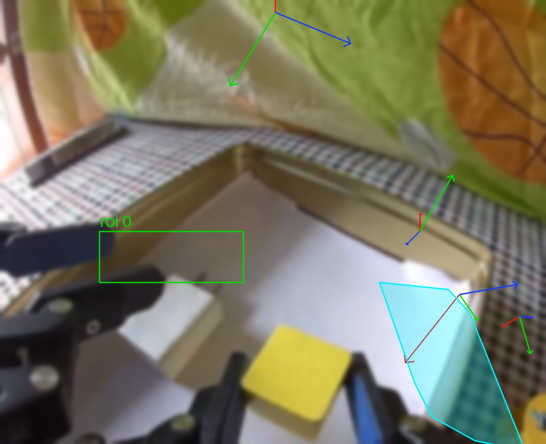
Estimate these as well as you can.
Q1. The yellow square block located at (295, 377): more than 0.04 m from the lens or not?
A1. yes

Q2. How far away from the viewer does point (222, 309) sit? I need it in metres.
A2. 0.180

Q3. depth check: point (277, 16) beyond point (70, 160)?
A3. no

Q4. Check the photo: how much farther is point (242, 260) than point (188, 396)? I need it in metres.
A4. 0.070

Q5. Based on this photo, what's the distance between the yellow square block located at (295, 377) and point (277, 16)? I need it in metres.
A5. 0.311

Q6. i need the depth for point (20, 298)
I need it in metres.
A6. 0.133

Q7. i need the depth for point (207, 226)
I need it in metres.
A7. 0.227

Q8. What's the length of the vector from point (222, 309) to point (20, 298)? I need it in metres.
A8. 0.122

